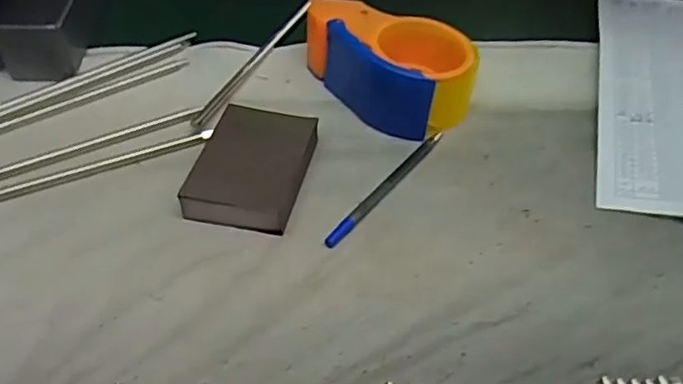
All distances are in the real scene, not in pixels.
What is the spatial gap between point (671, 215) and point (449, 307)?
178 millimetres

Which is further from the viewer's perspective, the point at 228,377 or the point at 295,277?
the point at 295,277

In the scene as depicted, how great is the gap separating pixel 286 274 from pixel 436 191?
0.413 feet

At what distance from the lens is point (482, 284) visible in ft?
1.239

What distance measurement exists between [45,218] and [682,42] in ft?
1.773

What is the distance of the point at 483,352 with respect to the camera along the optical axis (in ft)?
1.135

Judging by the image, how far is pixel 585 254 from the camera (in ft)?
1.304

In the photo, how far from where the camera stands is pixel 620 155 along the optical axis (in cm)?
46.0

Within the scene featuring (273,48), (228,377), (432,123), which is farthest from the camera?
(273,48)

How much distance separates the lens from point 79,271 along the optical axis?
15.06 inches

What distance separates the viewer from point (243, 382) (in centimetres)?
33.0

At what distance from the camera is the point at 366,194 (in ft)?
1.402

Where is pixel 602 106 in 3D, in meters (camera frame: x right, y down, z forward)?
(0.210, -0.069, 0.498)

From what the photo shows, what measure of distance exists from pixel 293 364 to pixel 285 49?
0.318 meters

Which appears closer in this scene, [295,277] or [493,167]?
[295,277]

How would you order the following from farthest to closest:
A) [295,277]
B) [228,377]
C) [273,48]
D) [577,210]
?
[273,48] > [577,210] > [295,277] > [228,377]

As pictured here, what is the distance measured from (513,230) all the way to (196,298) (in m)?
0.209

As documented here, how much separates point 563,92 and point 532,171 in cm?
9.7

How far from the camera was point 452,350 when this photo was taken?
346 mm

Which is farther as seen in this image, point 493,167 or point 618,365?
point 493,167

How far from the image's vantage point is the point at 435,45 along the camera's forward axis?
0.479m

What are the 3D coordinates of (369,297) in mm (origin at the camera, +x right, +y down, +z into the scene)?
(17, 63, 371)

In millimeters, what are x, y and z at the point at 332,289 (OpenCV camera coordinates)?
(-6, 59, 375)
